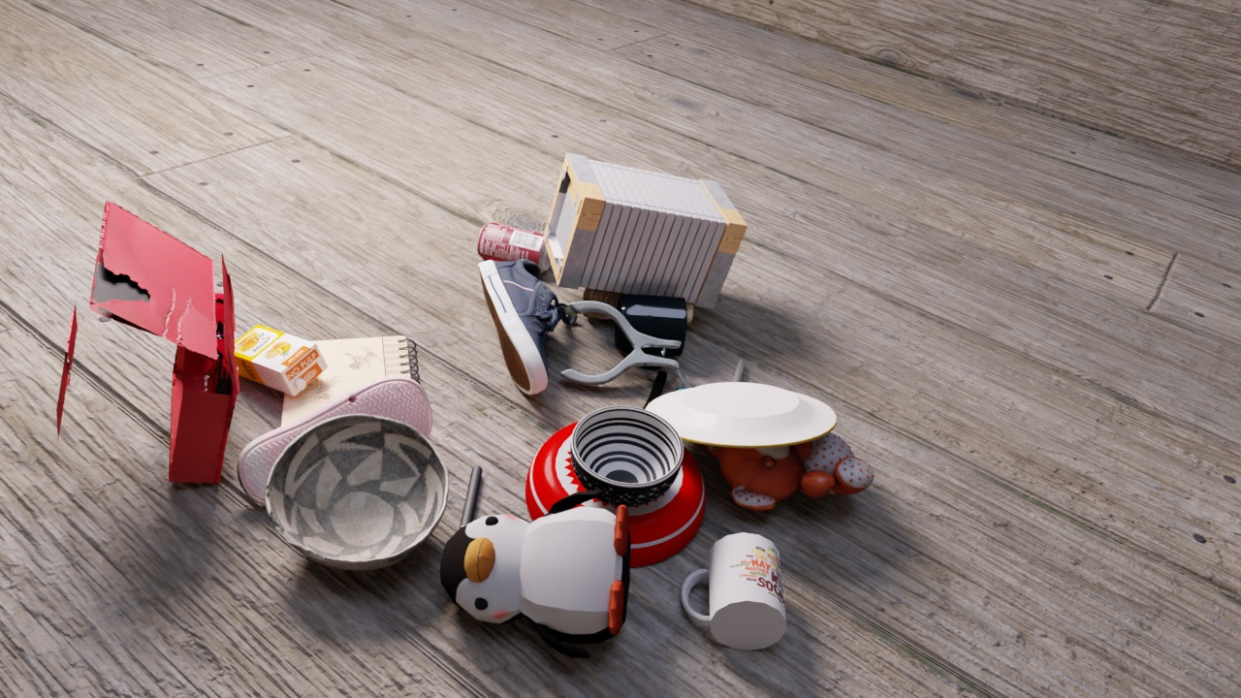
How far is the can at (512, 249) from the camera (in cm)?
143.5
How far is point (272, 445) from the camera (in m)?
0.973
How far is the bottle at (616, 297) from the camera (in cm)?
134.3
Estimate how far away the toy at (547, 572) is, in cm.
88.0
